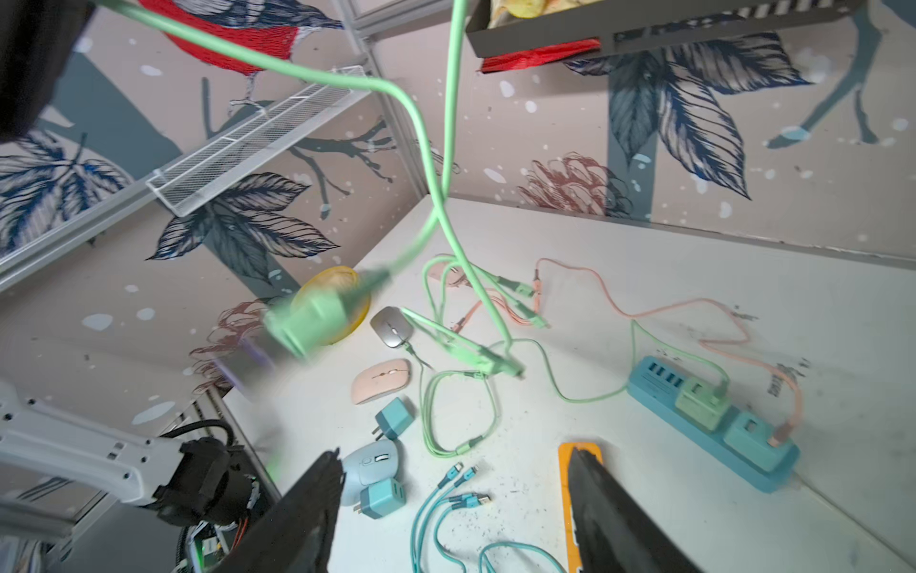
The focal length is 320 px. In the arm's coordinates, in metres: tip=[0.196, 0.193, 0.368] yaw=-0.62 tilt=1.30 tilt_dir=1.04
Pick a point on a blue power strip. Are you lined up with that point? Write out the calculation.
Blue power strip: pixel (689, 426)
Going straight down, the gripper lands: below the image
Gap right in the image ~ 0.179 m
Gap up in the image ~ 0.133 m
Image right, in the arm's axes = (cos(yaw), sin(yaw)) = (cos(-0.62), sin(-0.62)) = (0.814, -0.581)
Image up, in the arm's axes = (-sin(yaw), cos(yaw)) = (0.581, 0.814)
Move = gap right * image right + gap up * image up = 0.179 * (0.814, -0.581) + 0.133 * (0.581, 0.814) = (0.223, 0.004) m
Target = tip + move = (0.196, 0.193) + (0.223, 0.004) = (0.419, 0.197) m
Length of the move = sqrt(0.223**2 + 0.004**2) = 0.223 m
Lined up (within 0.02 m)? 0.223 >= 0.02, so no
